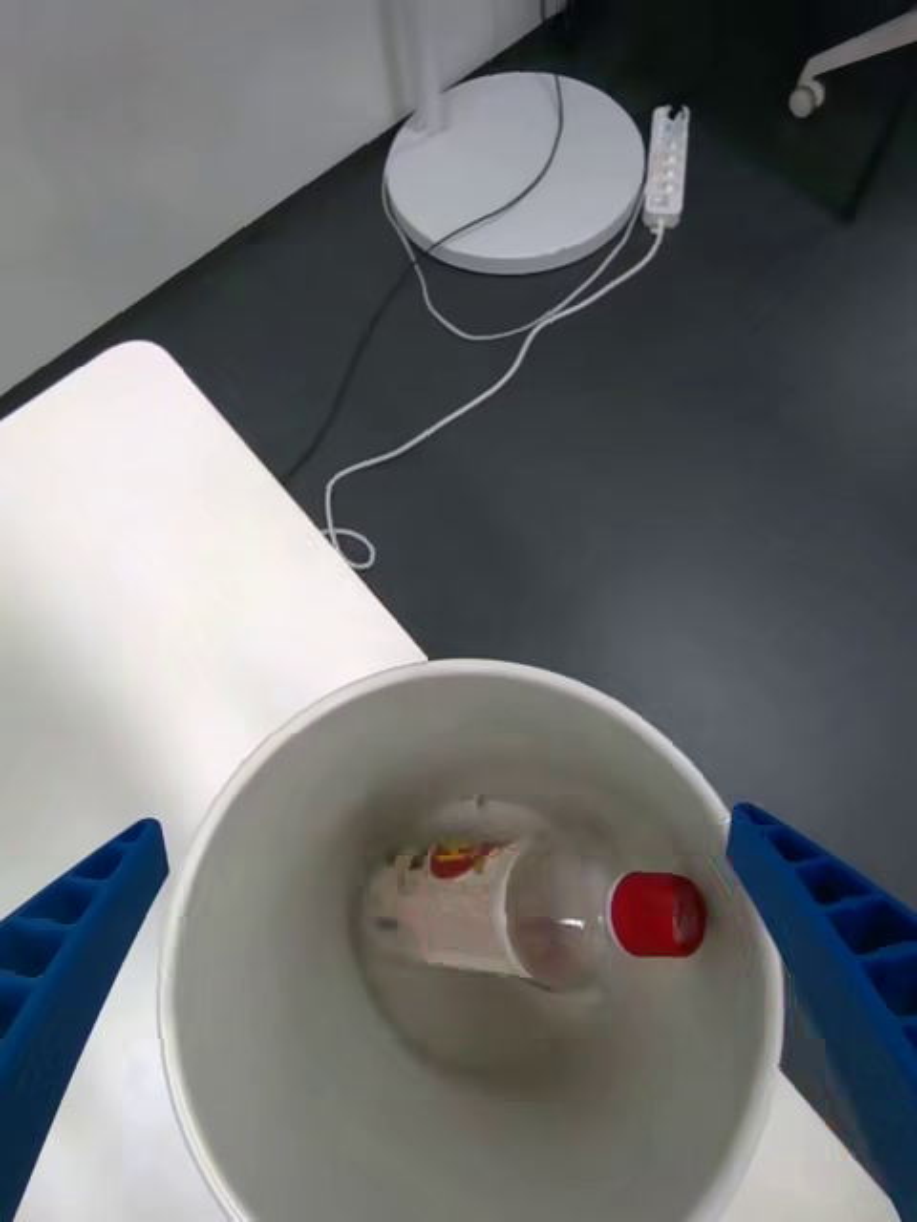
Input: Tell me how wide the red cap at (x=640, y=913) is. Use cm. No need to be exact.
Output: 4 centimetres
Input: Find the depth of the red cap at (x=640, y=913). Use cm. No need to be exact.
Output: 29 centimetres
